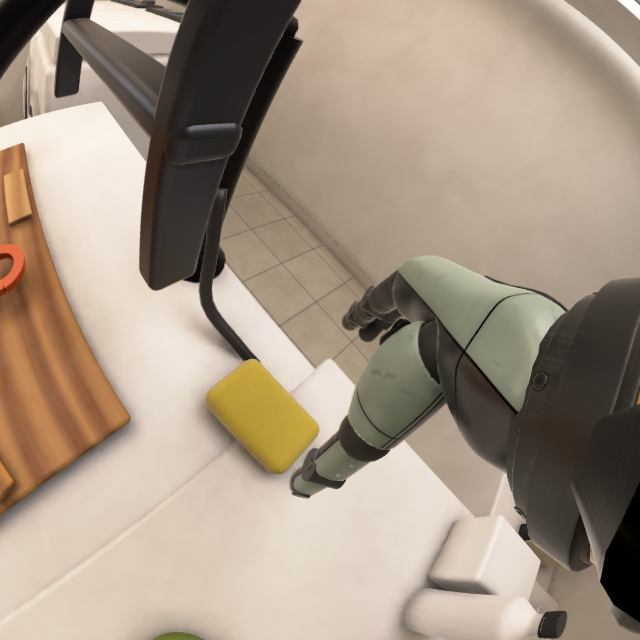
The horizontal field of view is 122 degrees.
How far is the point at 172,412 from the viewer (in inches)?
11.28

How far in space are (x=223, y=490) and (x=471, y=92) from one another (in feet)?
5.493

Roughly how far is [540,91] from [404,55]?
70.4cm

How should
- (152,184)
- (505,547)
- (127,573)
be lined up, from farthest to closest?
(505,547), (127,573), (152,184)

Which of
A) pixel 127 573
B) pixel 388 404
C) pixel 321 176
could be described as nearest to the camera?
pixel 388 404

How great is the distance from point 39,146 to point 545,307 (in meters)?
0.761

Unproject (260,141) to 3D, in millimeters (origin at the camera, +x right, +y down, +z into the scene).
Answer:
(-433, -1298, 1888)

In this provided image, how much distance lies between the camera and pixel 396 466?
375 millimetres

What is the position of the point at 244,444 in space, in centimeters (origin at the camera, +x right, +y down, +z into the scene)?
(-7.7, 12.7, 28.2)

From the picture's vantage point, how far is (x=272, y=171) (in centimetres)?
195.9

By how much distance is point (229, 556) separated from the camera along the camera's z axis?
0.747 ft

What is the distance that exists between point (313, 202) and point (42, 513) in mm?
1992

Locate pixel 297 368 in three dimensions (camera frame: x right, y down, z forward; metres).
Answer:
(-0.030, 0.064, 0.392)

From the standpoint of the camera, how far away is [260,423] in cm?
29.0

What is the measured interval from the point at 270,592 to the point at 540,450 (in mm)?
334

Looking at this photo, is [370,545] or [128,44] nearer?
[128,44]

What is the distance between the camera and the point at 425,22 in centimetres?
90.6

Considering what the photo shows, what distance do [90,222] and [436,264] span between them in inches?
18.34

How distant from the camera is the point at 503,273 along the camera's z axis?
134.9 cm

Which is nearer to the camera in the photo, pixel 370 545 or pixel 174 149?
pixel 174 149

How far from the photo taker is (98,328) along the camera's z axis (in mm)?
285

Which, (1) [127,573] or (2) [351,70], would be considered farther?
(2) [351,70]

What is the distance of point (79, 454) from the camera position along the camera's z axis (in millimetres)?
200
